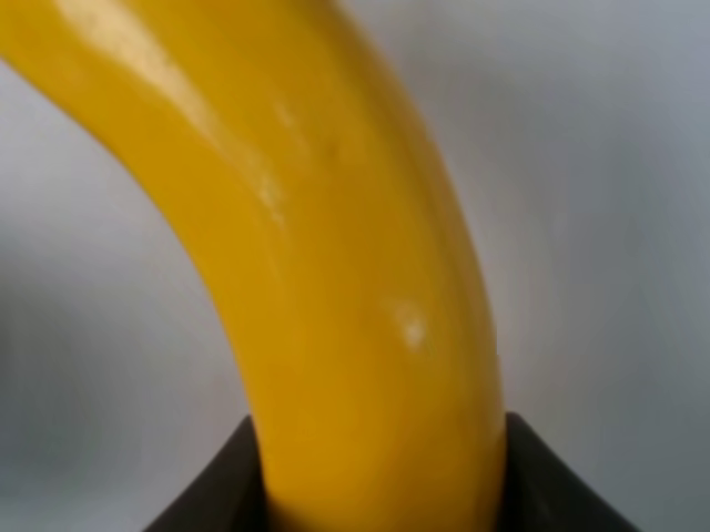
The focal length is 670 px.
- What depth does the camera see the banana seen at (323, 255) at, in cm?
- 7.0 cm
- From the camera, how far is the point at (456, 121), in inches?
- 5.6 in
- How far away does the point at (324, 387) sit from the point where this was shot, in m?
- 0.075 m
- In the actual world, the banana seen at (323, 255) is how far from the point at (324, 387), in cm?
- 1.5 cm
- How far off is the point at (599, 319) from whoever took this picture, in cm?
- 15.4 cm
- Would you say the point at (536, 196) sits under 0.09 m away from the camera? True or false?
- false
